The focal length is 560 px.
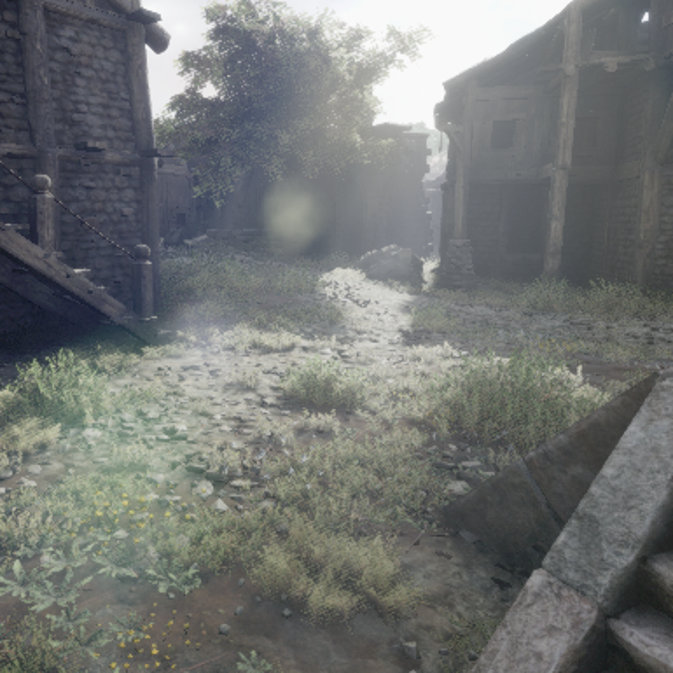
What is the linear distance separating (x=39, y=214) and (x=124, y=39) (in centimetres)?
552

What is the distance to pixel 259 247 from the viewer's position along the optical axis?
28.8 m

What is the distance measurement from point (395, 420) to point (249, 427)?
178cm

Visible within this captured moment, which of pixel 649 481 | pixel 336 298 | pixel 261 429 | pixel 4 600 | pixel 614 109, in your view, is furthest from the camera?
pixel 614 109

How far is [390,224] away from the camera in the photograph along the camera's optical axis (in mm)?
31397

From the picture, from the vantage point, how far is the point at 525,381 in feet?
23.3

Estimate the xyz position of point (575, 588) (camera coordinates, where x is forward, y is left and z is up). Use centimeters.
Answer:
(287, -104, -111)

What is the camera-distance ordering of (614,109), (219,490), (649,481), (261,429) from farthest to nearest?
(614,109), (261,429), (219,490), (649,481)

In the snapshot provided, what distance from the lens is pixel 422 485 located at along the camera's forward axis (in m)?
5.32

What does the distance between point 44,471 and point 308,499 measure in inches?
100

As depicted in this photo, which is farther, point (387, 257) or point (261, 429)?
point (387, 257)

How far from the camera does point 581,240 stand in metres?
21.7

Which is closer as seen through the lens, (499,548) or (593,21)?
(499,548)

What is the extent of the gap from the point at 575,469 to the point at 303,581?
185 cm

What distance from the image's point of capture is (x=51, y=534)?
4.12m

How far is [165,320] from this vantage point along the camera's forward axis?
39.9 feet

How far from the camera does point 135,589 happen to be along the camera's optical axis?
3.74 m

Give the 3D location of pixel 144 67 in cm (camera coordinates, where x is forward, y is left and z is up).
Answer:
(1125, 423, 594)

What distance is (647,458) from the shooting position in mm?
3038

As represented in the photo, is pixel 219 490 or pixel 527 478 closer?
pixel 527 478

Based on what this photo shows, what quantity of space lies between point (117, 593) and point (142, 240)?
381 inches

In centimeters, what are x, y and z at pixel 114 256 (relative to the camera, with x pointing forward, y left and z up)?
(1151, 486, 176)

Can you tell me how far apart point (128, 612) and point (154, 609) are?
0.54 feet
